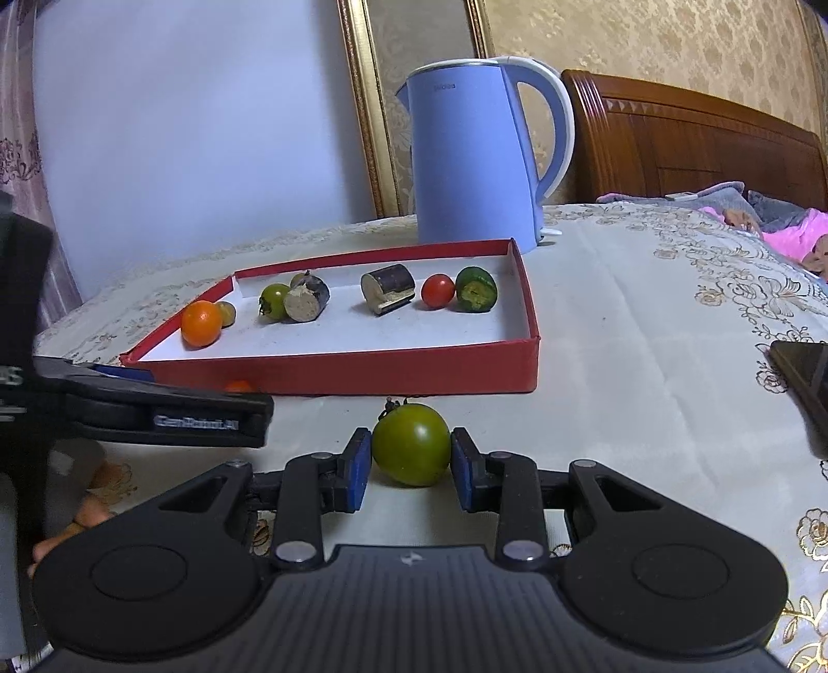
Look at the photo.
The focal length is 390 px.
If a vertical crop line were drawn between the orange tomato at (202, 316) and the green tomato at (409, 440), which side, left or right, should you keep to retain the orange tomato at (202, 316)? left
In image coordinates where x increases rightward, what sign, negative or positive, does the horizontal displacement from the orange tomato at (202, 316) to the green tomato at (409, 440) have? positive
